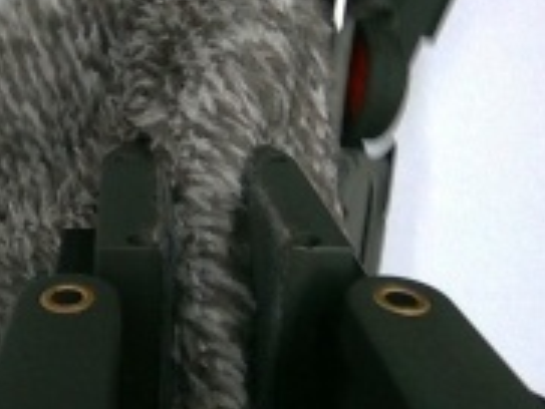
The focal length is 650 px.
Looking at this photo, what's the depth of pixel (257, 266)?
~8.1 centimeters
Give an estimate of the distance between pixel (257, 266) and the grey furry cloth at (70, 136).
~3.3 centimeters
So how far away from us is pixel (531, 323) in this picture?
~17.4 centimeters
I'm checking: pixel (510, 269) further than 30 centimeters from the camera?
no
Of pixel (414, 163) and the grey furry cloth at (70, 136), which is a longer way from the camera?
pixel (414, 163)
